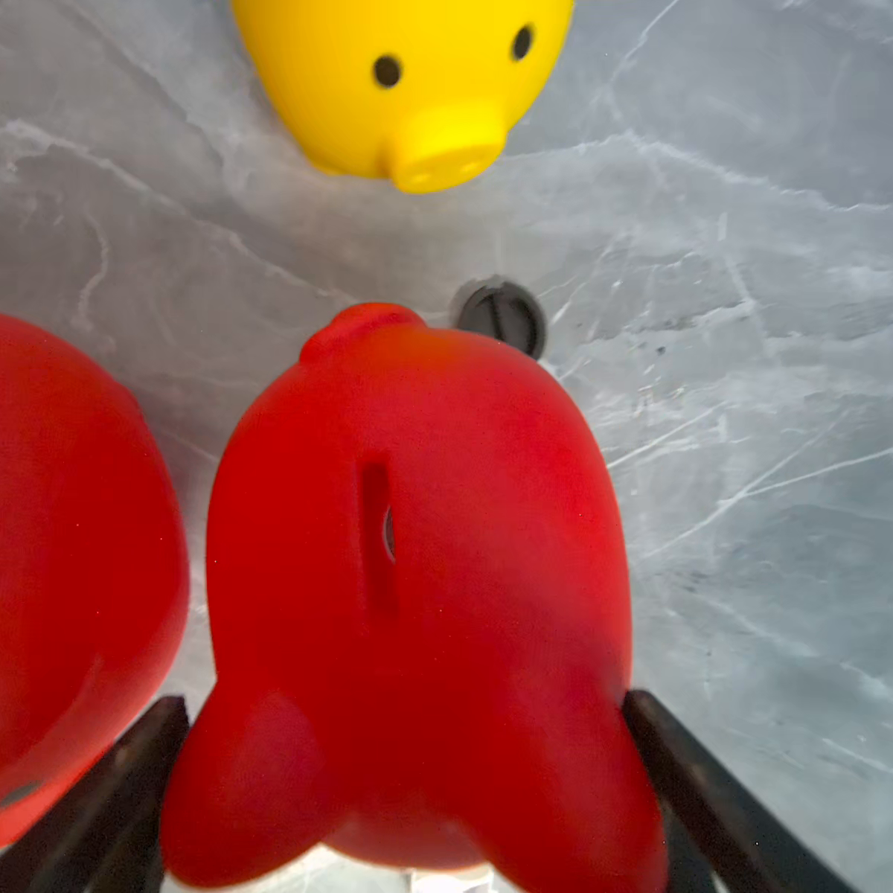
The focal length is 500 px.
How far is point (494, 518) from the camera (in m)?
0.087
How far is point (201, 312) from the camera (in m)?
0.190
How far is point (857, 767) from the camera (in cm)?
22.2
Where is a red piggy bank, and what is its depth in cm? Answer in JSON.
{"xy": [410, 727], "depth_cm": 8.2}
